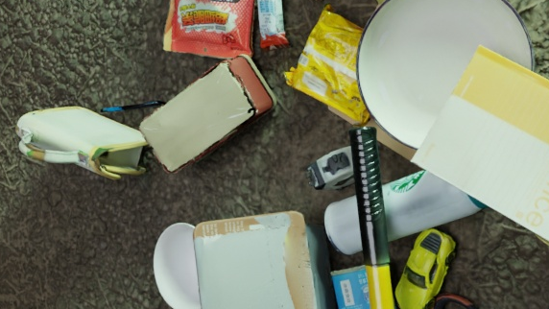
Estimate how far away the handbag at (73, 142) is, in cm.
120.4
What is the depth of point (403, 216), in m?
0.957
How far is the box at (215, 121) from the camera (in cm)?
113.7
